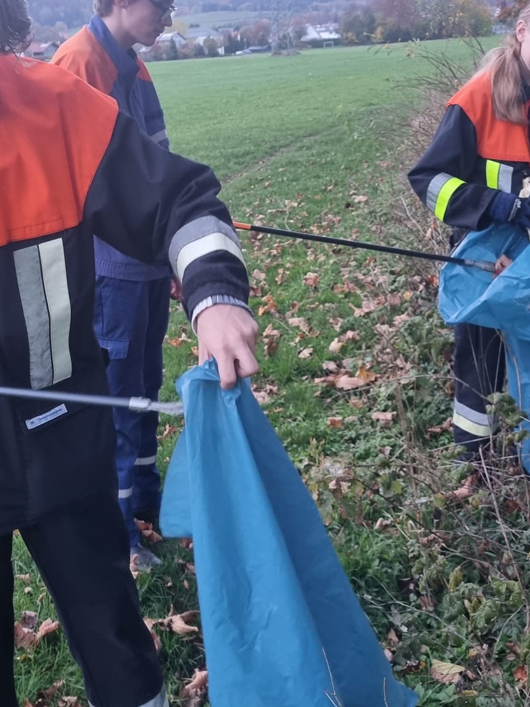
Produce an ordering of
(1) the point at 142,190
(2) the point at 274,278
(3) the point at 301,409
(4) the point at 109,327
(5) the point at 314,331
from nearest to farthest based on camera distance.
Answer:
(1) the point at 142,190, (4) the point at 109,327, (3) the point at 301,409, (5) the point at 314,331, (2) the point at 274,278

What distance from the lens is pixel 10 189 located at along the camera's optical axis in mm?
1795

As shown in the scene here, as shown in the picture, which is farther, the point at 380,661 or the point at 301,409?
the point at 301,409

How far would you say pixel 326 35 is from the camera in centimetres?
6031

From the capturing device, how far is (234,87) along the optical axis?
36.2 metres

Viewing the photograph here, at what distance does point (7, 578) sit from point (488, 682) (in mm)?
1415

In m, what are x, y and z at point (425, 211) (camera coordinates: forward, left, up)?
(6.91, -1.34, 1.18)

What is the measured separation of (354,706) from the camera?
2.16 meters

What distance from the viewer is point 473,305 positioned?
131 inches

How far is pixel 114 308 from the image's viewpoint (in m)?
3.23

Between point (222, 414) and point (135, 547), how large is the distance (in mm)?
1940

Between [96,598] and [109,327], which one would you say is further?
[109,327]

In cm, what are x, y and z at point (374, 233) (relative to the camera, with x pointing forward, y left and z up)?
(839, -110, 122)

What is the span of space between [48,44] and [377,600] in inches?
128

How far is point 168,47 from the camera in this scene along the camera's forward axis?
63353mm

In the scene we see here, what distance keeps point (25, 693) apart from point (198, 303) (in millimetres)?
1882

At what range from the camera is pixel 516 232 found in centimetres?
358

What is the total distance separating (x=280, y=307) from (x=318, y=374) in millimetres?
1420

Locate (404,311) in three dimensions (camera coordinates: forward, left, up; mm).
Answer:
(5938, -995, 306)

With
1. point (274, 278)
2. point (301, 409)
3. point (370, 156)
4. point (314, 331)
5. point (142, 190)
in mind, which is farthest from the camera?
point (370, 156)

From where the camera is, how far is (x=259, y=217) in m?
10.4

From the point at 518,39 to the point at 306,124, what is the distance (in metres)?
16.7

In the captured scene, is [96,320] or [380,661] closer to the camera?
[380,661]
